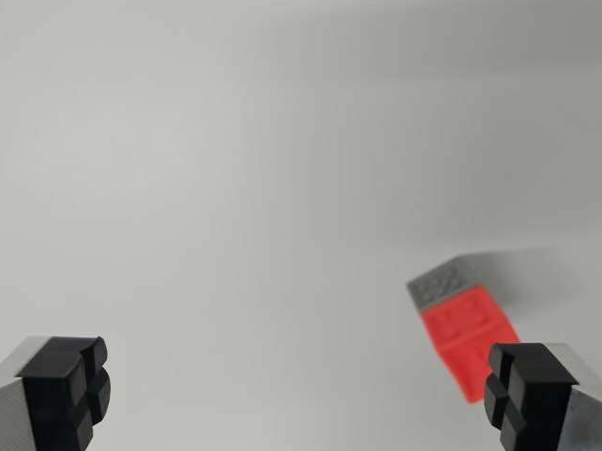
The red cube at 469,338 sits 13 inches from the camera.
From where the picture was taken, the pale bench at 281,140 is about 16 inches away.
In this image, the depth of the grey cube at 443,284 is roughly 16 inches.
